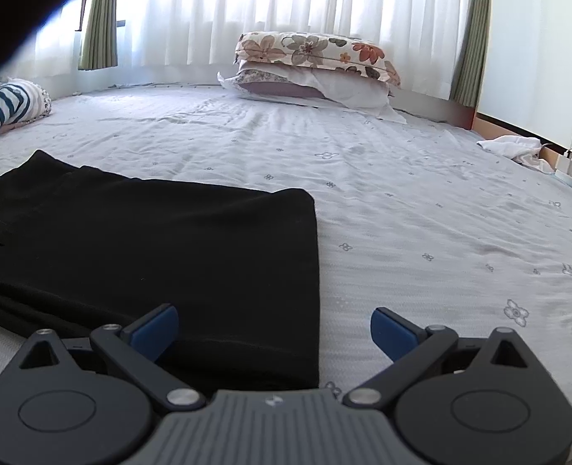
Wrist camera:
So how far away from us is the point at (447, 9) in this picture? A rough figure will do. Don't use digits.
Fifty inches.
Hey, which is nearer the camera, the point at (484, 351) or the point at (120, 88)?
The point at (484, 351).
The point at (446, 88) is how far from the camera? A rough figure will do. Don't use digits.
Fifty-nine inches.
For this image, is the camera closer to the point at (198, 237) or not, when compared with the point at (383, 240)? Reply YES or NO.
YES.
Looking at this photo, what's the depth of the point at (102, 201)? A rough figure will do. Don't use digits.
Eleven inches.
